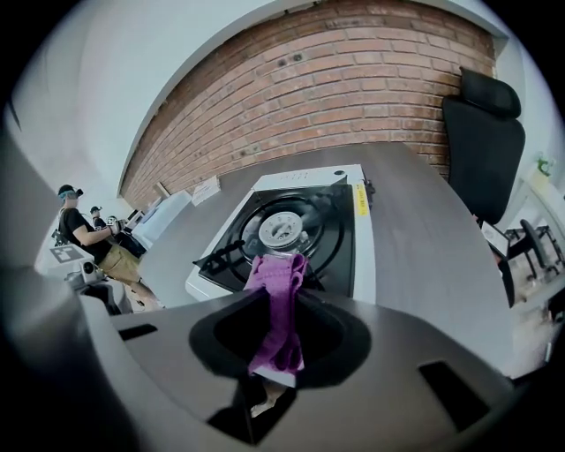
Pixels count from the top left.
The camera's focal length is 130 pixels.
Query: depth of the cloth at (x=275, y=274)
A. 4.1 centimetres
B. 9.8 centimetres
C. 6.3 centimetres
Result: B. 9.8 centimetres
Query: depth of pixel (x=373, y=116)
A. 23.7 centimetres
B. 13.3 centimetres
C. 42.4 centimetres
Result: C. 42.4 centimetres
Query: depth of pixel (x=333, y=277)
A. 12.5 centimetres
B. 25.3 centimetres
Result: A. 12.5 centimetres
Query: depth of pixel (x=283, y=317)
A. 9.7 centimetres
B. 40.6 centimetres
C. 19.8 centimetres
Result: A. 9.7 centimetres
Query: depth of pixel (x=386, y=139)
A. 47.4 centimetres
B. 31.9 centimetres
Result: A. 47.4 centimetres
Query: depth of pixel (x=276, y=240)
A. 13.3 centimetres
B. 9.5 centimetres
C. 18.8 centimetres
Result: C. 18.8 centimetres
